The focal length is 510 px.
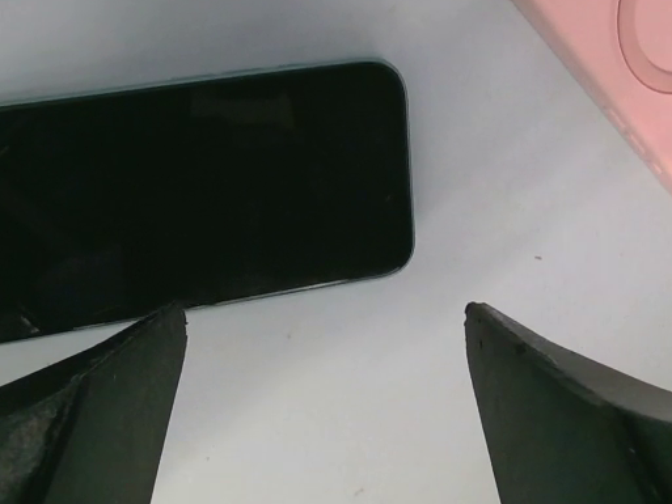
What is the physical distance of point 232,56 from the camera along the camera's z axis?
149 millimetres

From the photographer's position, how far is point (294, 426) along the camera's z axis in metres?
0.199

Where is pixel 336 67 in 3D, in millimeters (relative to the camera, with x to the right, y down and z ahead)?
(0, -54, 149)

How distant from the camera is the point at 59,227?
0.484 feet

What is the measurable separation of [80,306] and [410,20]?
13.5 centimetres

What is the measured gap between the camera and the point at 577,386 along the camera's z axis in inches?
3.43

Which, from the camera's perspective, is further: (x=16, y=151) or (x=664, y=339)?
(x=664, y=339)

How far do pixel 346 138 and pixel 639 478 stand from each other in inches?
4.58

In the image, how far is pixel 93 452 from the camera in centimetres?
9.2

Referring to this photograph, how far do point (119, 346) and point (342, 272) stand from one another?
8.1 centimetres

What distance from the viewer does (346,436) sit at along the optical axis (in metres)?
0.207

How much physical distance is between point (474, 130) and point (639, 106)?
0.057 m

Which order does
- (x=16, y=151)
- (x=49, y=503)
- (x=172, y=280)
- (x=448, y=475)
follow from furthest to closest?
1. (x=448, y=475)
2. (x=172, y=280)
3. (x=16, y=151)
4. (x=49, y=503)

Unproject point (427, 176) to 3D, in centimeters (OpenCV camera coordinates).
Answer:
(3.1, -2.6, 17.6)

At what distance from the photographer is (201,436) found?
192 millimetres

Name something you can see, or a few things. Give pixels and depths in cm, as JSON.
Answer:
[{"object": "pink case", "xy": [639, 56], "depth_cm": 16.7}]

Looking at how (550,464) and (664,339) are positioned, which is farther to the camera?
(664,339)

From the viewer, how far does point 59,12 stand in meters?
0.136
